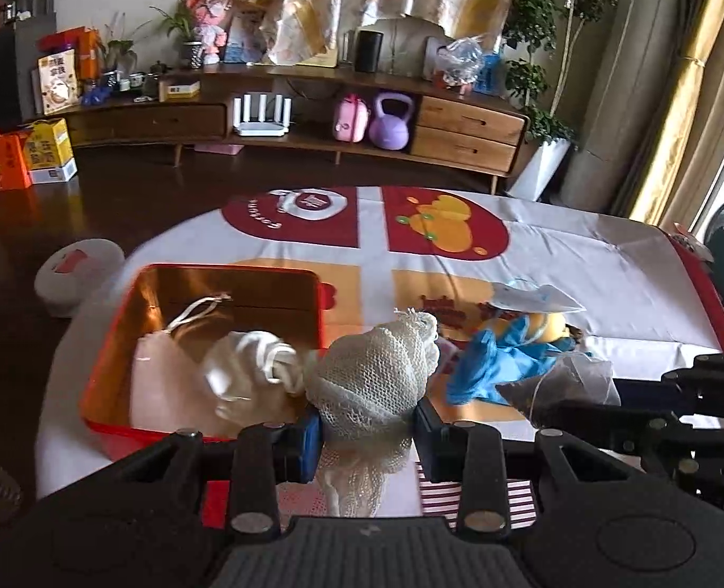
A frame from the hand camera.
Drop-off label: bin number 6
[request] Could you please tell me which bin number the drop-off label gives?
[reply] Bin number 6
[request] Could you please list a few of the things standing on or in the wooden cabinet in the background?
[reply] White router, purple kettlebell, pink case, potted plants
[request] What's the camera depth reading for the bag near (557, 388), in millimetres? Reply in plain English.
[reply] From the lens, the bag near (557, 388) is about 149 millimetres away.
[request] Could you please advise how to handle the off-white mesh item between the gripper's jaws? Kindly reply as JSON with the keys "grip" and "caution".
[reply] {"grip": "Hold the bunched fabric gently but firmly", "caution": "Move slowly so the loose mesh does not snag or slip out"}
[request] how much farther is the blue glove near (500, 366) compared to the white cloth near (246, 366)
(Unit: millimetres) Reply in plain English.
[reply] The depth offset of the blue glove near (500, 366) relative to the white cloth near (246, 366) is 71 millimetres.
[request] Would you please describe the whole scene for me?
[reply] A black gripper is holding a bundle of off-white mesh fabric over a table covered with a colourful printed cloth. An open red box with a shiny golden inside sits on the table, along with some blue material and clear plastic. Behind the table, a long wooden cabinet holds plants and various household items.
